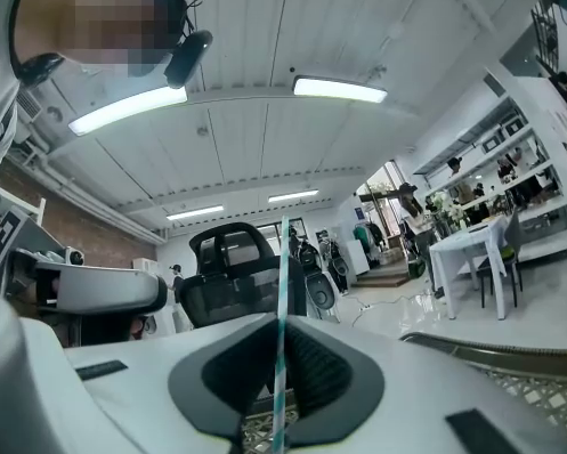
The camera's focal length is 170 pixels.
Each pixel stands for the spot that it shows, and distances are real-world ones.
Straight-line distance, point (405, 138) to point (165, 267): 19.3 feet.
Relative to point (191, 118), point (405, 138) is further back by 3.9 feet.
Point (393, 283) is at a depth of 8.3 feet.
The estimated depth of point (273, 152) from the camera is 8.1 feet.
Point (317, 165) appears at a camera distance of 10.2 feet.
In this image, the depth of point (165, 267) is roughly 11.6 feet.
